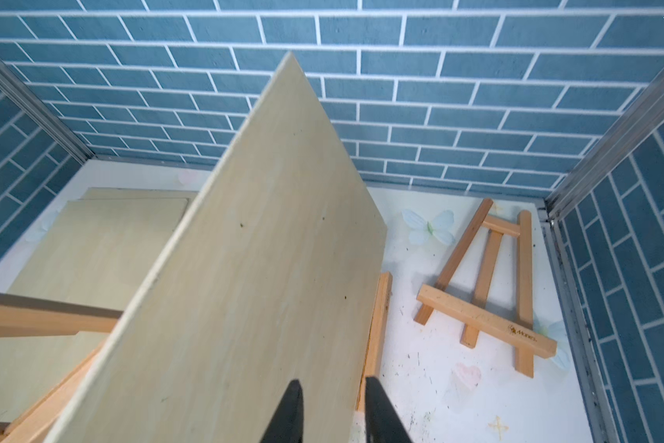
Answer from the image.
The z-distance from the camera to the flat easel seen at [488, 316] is 40.2cm.
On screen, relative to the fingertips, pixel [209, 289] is higher.
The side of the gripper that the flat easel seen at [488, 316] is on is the right.
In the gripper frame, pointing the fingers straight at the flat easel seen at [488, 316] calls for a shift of 24.5cm to the right and 19.1cm down.
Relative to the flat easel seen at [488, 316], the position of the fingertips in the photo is lower.
